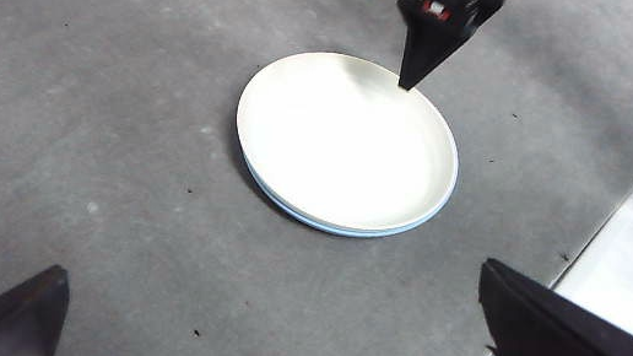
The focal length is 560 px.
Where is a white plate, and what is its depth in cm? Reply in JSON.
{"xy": [353, 152], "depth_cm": 51.8}
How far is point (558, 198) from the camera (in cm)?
52.8
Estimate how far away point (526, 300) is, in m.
0.101
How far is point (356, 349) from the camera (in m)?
0.416
